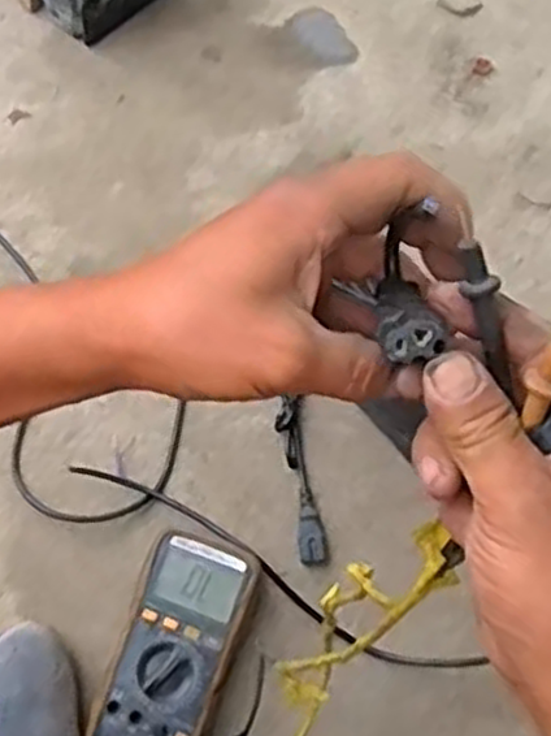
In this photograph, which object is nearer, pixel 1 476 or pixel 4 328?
pixel 4 328

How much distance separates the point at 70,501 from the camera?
77.9cm

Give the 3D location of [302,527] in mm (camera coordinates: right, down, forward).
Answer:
(20, 131, 780)

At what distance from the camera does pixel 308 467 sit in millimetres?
807

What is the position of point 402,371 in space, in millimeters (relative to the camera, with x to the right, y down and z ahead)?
(46, 1, 345)

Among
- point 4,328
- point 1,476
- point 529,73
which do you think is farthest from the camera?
point 529,73

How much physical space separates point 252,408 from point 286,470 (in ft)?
0.202

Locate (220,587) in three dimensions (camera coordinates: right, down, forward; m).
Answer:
(-0.045, 0.170, 0.727)

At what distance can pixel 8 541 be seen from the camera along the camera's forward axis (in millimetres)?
762

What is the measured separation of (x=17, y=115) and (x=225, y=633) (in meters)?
0.557

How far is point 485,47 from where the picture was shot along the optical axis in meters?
0.994

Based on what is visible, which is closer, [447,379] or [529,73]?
[447,379]

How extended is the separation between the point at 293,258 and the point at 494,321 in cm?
7.3

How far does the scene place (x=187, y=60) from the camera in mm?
966

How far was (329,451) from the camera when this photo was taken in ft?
2.681

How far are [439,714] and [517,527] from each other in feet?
1.618

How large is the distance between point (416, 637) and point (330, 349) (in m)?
0.484

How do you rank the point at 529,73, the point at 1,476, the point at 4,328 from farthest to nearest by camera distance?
the point at 529,73, the point at 1,476, the point at 4,328

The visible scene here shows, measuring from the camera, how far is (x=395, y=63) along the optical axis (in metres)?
0.979

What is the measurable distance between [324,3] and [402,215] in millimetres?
718

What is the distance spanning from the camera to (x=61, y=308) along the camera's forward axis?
314 mm

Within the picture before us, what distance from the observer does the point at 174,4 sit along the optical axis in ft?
3.251
